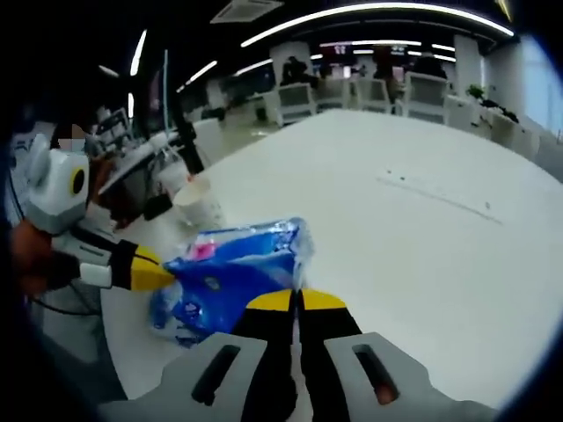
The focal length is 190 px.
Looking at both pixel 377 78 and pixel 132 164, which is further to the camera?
pixel 377 78

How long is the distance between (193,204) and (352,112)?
89.2 cm

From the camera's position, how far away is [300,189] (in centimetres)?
35.1

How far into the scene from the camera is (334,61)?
2.57 m

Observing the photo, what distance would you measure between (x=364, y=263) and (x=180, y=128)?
639 mm

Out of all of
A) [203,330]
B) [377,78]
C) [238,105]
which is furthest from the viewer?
[238,105]

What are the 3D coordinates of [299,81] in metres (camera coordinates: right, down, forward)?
(0.137, -1.680, 2.085)

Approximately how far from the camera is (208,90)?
3.47 metres

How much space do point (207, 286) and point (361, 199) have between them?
0.851 feet

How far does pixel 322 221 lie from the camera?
273 mm

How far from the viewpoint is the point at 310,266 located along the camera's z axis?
21.6 cm

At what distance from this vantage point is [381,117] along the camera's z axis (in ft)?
2.27

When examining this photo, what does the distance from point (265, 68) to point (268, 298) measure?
450.4cm

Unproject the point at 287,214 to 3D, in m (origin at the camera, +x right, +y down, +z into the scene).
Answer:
(-0.003, 0.012, 0.301)

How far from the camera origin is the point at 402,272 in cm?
17.8

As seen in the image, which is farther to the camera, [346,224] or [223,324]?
[346,224]

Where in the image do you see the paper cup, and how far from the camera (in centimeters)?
(197, 202), 23.4 centimeters

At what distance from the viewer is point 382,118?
0.68 metres
